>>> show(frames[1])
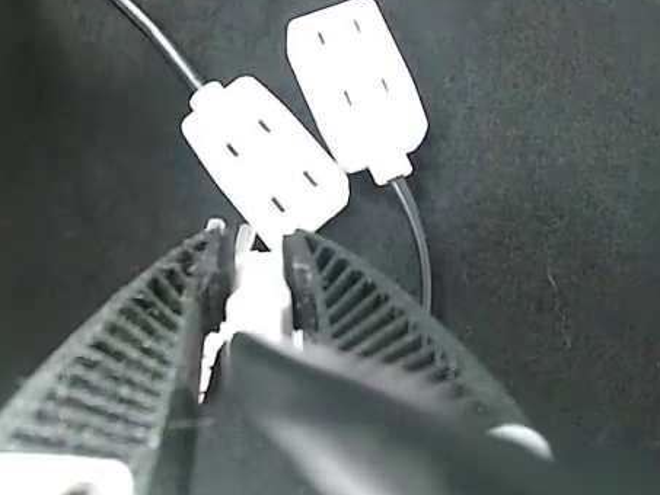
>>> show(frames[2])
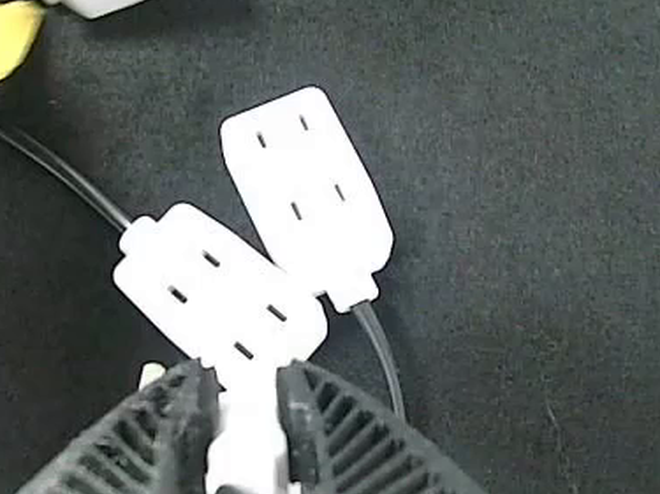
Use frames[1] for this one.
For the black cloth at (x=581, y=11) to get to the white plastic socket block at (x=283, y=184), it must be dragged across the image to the left.
